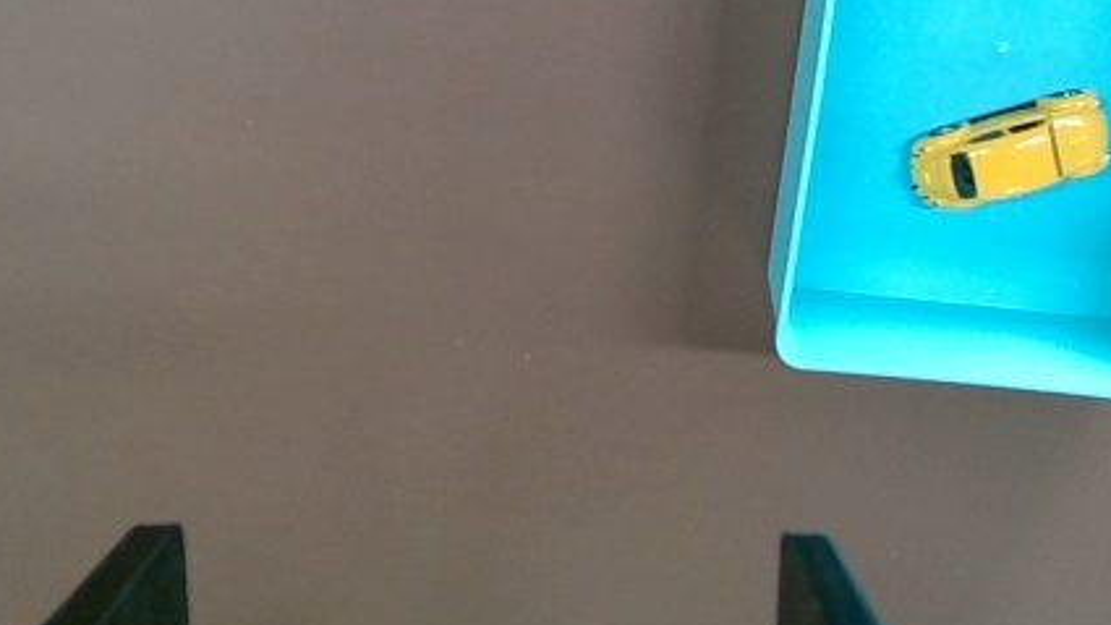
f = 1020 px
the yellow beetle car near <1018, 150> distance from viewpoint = 21 inches.
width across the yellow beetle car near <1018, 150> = 2 inches.
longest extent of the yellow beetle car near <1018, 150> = 4 inches.
